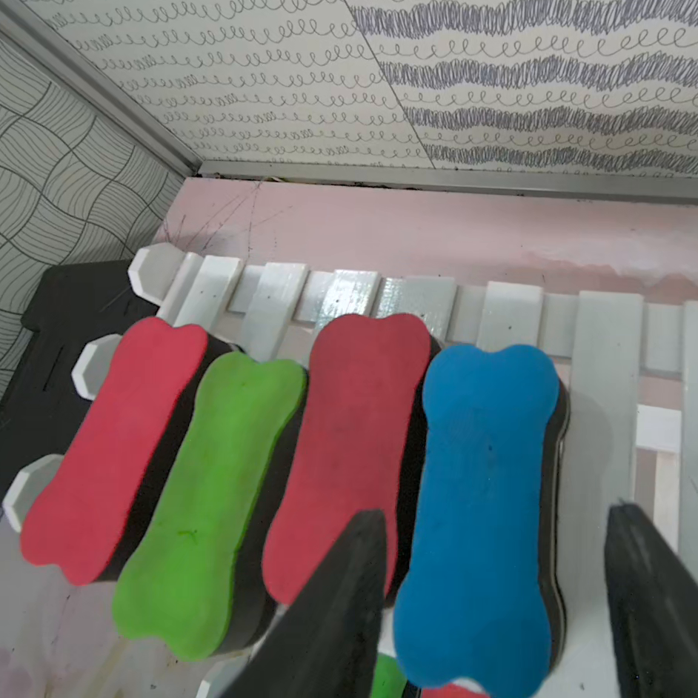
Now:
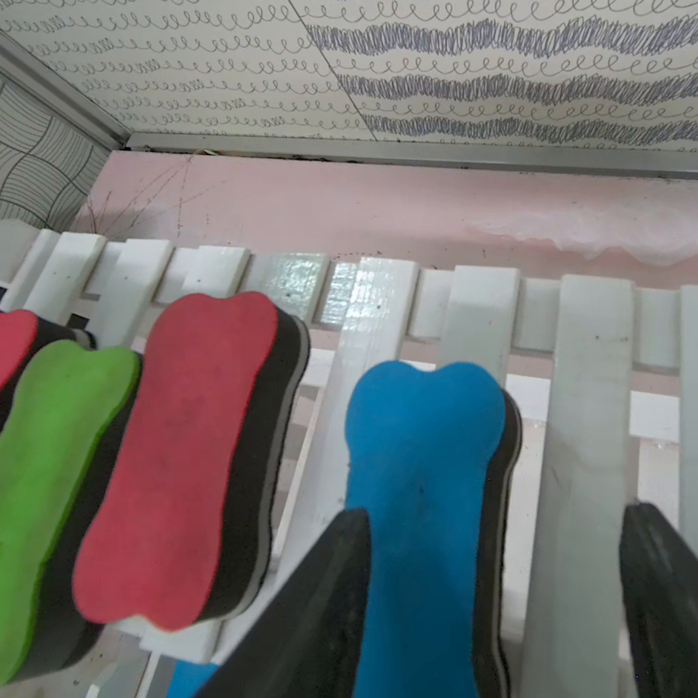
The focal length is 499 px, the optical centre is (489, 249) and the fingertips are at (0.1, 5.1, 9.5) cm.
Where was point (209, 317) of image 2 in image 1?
[367, 335]
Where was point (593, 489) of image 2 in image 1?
out of view
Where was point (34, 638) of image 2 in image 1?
[231, 615]
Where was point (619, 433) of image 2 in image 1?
out of view
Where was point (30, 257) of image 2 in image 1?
[178, 277]
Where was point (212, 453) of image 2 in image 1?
[380, 457]
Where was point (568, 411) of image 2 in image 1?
out of view
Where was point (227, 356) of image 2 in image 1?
[387, 370]
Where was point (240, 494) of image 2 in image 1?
[407, 494]
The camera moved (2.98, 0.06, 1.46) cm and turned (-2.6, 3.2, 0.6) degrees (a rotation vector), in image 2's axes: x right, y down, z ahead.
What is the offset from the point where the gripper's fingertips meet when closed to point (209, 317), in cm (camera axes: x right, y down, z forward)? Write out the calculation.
Match in image 1: (367, 335)
Lens distortion: small
With the camera's turn undone = (367, 335) rotated by (2.6, -3.2, -0.6) degrees = (339, 314)
Shift in x = 339 − 209 = 130 px
Pixels from centre = 339 − 489 = -150 px
Depth = (focal length × move right − pixels from centre × move ahead) ÷ shift = (499 × 2.98 − (-150) × 1.46) ÷ 130 = (1487.02 − (-219)) ÷ 130 = 1706.02 ÷ 130 = 13.1 cm
Right of the camera = (x − centre x) × depth ÷ focal length = (209 − 489) × 13.1 ÷ 499 = -7.4 cm
Down from the camera = (y − centre y) × depth ÷ focal length = (317 − 249) × 13.1 ÷ 499 = 1.8 cm
Offset = (right, down, depth) − fingertips = (-7.4, 1.8, 13.1) − (0.1, 5.1, 9.5) = (-7.5, -3.3, 3.6) cm
Would the fingertips close on that exact spot? no
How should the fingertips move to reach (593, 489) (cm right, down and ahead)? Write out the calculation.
Match in image 1: out of view, so can't triangulate
Depth by eye ≈ 11.4 cm
Right of the camera ≈ 2.4 cm
Down from the camera ≈ 5.1 cm
Offset = (right, down, depth) − fingertips = (2.4, 5.1, 11.4) − (0.1, 5.1, 9.5) = (2.3, 0.0, 1.9) cm
Would the fingertips close on that exact spot? no
